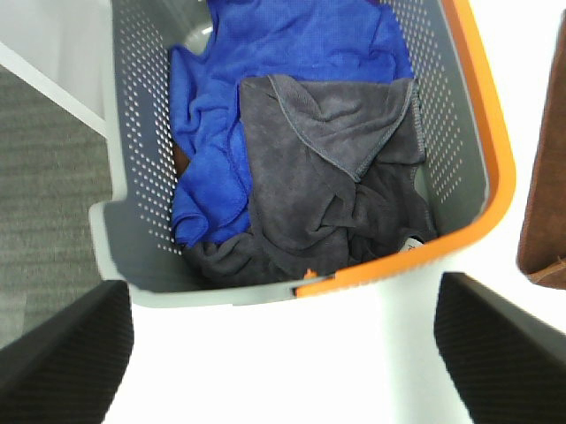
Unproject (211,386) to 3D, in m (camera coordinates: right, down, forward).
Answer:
(-0.068, 0.191, 0.433)

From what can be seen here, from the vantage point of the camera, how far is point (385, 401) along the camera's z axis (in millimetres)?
403

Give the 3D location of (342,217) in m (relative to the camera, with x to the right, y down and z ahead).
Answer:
(0.054, 0.022, 0.387)

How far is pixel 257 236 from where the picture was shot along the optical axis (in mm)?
392

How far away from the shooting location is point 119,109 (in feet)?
1.174

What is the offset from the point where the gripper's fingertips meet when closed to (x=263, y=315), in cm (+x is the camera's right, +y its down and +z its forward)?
(-1.8, 9.3, 32.3)

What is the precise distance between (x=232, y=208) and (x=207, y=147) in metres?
0.069

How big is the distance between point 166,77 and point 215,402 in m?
0.338

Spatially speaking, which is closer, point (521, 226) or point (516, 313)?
point (516, 313)

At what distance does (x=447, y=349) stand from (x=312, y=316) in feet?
1.085

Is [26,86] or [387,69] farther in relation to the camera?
[26,86]

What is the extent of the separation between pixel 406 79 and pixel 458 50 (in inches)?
4.90

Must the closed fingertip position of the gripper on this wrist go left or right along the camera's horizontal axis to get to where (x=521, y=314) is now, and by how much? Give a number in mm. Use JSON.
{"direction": "right", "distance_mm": 51}

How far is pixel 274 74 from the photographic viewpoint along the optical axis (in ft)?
1.448

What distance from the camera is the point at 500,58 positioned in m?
0.474

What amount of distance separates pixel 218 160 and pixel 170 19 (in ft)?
0.625

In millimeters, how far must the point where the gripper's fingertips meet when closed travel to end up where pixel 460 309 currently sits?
46

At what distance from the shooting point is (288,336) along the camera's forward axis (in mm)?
433

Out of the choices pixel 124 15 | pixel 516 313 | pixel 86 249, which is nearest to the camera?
pixel 516 313

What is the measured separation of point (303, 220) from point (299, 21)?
21.7cm

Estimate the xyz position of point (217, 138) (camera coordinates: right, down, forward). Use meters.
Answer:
(-0.064, -0.054, 0.433)

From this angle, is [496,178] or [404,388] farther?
[404,388]

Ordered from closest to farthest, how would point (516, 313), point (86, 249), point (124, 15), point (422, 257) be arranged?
point (516, 313), point (422, 257), point (124, 15), point (86, 249)

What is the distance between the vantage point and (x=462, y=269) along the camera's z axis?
0.423 m

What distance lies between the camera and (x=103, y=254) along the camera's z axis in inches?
11.02

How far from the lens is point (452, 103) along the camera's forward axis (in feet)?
1.053

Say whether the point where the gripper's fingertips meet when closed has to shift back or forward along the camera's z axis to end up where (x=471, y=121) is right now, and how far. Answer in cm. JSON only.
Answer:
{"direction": "forward", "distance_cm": 16.6}
